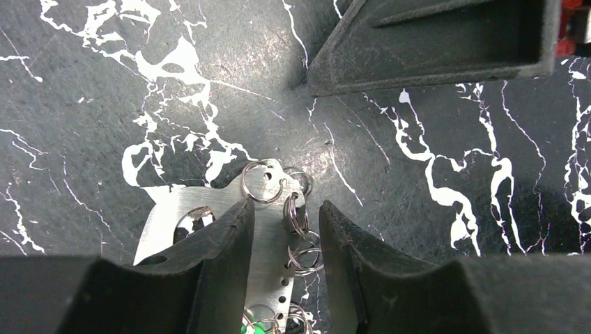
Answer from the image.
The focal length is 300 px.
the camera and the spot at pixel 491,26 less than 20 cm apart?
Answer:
Yes.
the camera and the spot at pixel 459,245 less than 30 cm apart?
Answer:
Yes.
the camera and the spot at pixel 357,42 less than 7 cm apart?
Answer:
No.
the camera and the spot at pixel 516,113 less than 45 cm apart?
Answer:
Yes.
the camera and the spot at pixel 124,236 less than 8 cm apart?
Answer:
No.
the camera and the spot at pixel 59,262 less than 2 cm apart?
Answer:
No.
